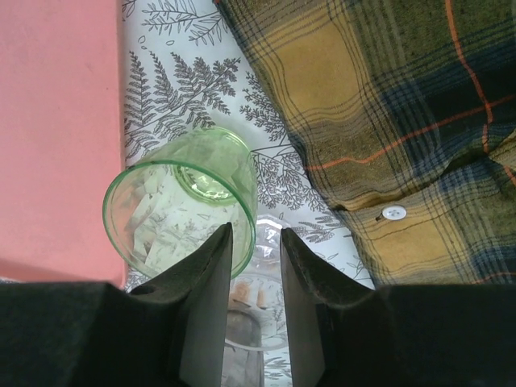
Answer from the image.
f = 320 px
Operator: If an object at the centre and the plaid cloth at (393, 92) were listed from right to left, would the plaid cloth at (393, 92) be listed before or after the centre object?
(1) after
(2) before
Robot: 2
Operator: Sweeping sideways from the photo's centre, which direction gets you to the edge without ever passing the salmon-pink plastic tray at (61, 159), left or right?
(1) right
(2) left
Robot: 1
